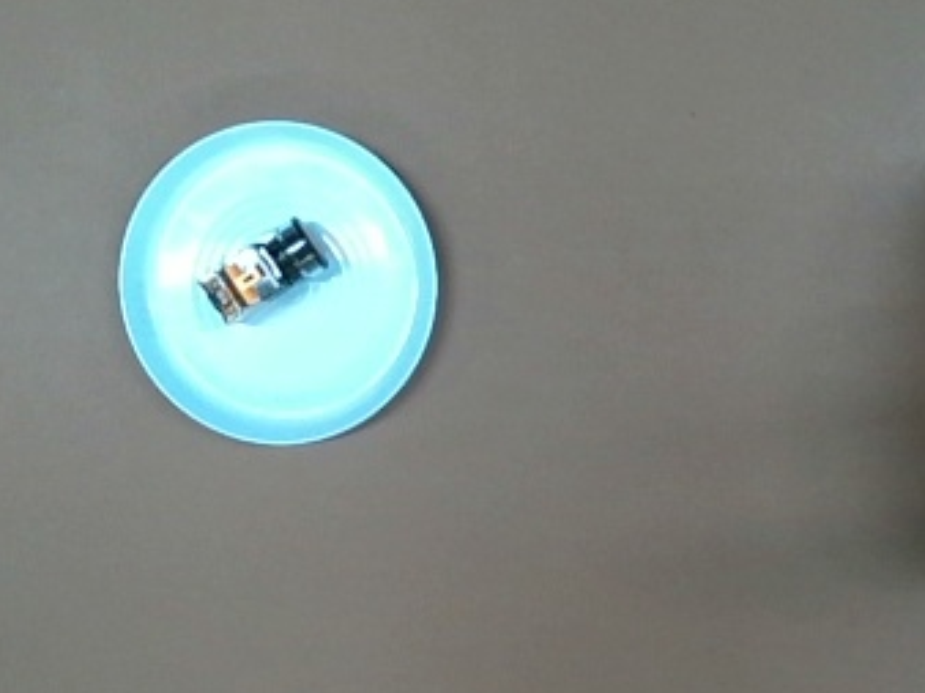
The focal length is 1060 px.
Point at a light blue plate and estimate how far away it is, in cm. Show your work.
Location: (288, 376)
Endpoints: (279, 121), (279, 442)
Size in pixels = 442 - 121 = 321 px
Physical size ≈ 18.4 cm
Depth = focal length · physical size / size in pixels = 1060 · 18.4 / 321 = 60.8 cm
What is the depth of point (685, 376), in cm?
62.9
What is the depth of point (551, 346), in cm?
62.8
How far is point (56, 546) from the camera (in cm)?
65.0
